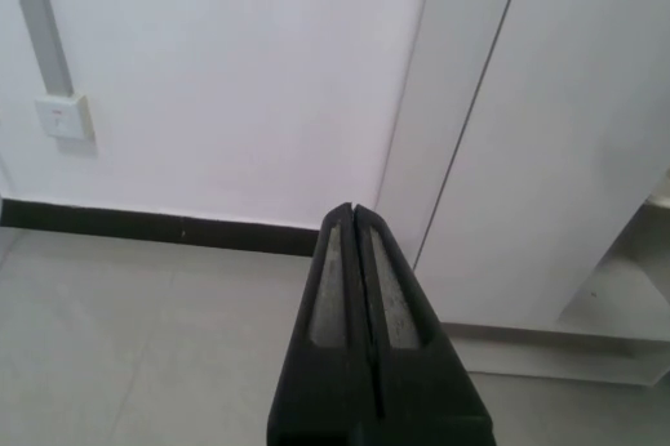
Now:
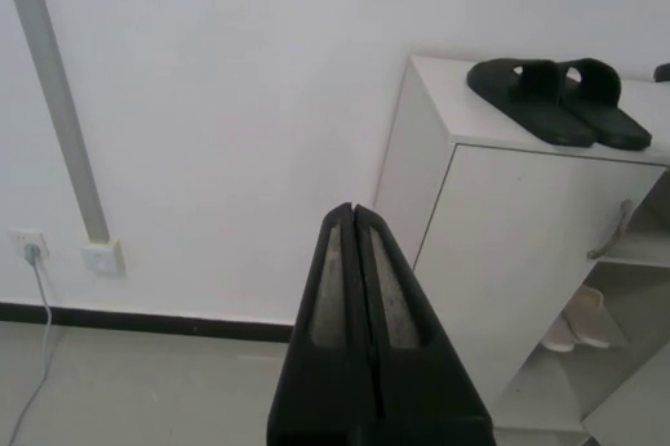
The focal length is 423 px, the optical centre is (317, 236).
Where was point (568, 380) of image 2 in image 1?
[658, 281]
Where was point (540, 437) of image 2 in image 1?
[617, 364]
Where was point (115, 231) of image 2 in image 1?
[80, 82]
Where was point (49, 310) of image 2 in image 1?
[1, 202]
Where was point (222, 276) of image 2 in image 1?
[217, 152]
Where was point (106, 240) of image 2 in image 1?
[68, 92]
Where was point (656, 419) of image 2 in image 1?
out of view
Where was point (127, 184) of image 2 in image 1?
[92, 2]
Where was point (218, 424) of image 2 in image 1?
[210, 339]
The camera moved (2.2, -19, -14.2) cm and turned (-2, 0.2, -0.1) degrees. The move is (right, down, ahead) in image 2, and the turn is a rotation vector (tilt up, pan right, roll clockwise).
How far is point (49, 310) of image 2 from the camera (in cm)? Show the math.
In image 1: (1, 202)
Lens distortion: small
With the camera's turn undone = (1, 202) rotated by (2, -0.2, 0.1) degrees = (-2, 186)
Parallax in y = 186 − 310 = -124 px
Pixels from centre = 186 − 236 = -50 px
Depth = (focal length × move down − pixels from centre × move ahead) / parallax = (423 × (-19) − (-50) × (-14.2)) / (-124) = (-8037 − 710) / (-124) = -8747 / (-124) = 70.5 cm
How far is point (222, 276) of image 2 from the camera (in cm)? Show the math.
In image 1: (217, 152)
Lens distortion: small
With the camera's turn undone = (217, 152) rotated by (2, -0.2, 0.1) degrees = (215, 136)
Parallax in y = 136 − 276 = -140 px
Pixels from centre = 136 − 236 = -100 px
Depth = (focal length × move down − pixels from centre × move ahead) / parallax = (423 × (-19) − (-100) × (-14.2)) / (-140) = (-8037 − 1420) / (-140) = -9457 / (-140) = 67.5 cm
